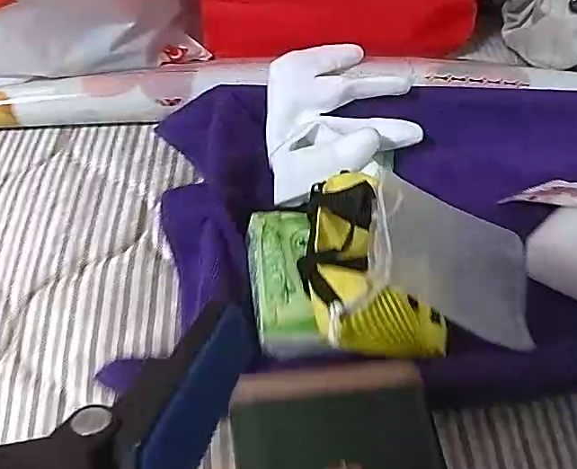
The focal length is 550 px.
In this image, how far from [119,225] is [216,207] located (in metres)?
0.081

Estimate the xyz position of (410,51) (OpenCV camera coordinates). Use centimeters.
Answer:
(9.8, -15.1, 43.2)

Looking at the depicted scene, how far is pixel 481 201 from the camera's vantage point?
345mm

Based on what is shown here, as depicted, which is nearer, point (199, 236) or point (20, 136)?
point (199, 236)

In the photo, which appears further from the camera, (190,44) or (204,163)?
(190,44)

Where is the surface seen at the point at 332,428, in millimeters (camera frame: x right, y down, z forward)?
(14, 74, 202)

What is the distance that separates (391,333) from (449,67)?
0.230 metres

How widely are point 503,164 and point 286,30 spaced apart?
19.7 cm

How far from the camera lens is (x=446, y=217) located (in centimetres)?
29.8

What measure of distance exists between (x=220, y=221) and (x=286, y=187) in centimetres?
4.8

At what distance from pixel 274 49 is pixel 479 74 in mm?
164

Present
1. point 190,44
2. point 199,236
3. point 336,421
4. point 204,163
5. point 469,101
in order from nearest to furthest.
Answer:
point 336,421, point 199,236, point 204,163, point 469,101, point 190,44

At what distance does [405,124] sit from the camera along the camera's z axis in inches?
13.69

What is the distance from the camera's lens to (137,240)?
1.087 feet

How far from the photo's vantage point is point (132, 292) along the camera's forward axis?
31.0cm

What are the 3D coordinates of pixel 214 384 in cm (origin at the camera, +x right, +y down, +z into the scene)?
(-1.5, 2.8, 10.1)

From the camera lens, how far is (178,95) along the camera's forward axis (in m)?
0.366

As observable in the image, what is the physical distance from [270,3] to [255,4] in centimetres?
1.1

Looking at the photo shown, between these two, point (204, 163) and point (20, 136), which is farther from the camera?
point (20, 136)

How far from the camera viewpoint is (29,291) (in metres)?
0.308

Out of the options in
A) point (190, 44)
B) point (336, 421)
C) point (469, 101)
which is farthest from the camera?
point (190, 44)

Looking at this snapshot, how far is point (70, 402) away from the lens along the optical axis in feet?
0.885

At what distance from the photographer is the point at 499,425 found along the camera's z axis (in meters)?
0.260
